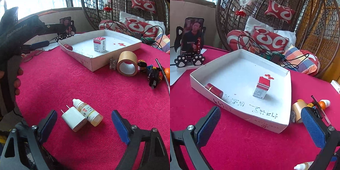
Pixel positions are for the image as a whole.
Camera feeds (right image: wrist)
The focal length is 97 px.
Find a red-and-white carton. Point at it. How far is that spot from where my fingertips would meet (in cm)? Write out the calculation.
Where the fingertips would meet: pixel (260, 106), depth ≈ 13.1 cm
Red-and-white carton: pixel (262, 87), depth ≈ 24.9 cm
Ahead = object depth - fingertip depth = 24.9 - 13.1 = 11.8 cm
Right of the fingertips ≈ 0.4 cm
Down from the fingertips ≈ -1.8 cm
Distance = √(ahead² + right² + down²) = √(11.8² + 0.4² + (-1.8)²) = 11.9 cm
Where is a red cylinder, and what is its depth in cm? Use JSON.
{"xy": [214, 89], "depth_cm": 19.3}
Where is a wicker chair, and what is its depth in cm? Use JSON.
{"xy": [277, 17], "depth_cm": 87.7}
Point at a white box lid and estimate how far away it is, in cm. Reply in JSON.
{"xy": [271, 120], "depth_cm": 17.1}
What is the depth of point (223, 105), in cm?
18.0
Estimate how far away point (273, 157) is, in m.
0.143
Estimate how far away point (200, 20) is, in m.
0.242
